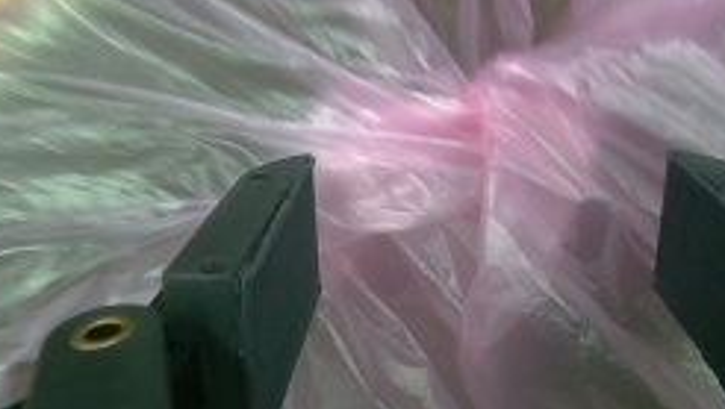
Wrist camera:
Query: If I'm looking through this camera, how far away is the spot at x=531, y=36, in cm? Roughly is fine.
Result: I'd estimate 16 cm.
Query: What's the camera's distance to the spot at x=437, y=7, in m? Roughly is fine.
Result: It's 0.14 m away.
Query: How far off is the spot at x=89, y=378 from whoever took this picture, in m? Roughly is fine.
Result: The depth is 0.06 m.
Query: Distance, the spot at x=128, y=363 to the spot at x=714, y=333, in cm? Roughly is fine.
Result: That's roughly 7 cm.
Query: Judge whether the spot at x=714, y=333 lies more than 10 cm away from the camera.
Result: no
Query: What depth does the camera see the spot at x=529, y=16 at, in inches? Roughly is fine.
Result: Depth: 6 in.
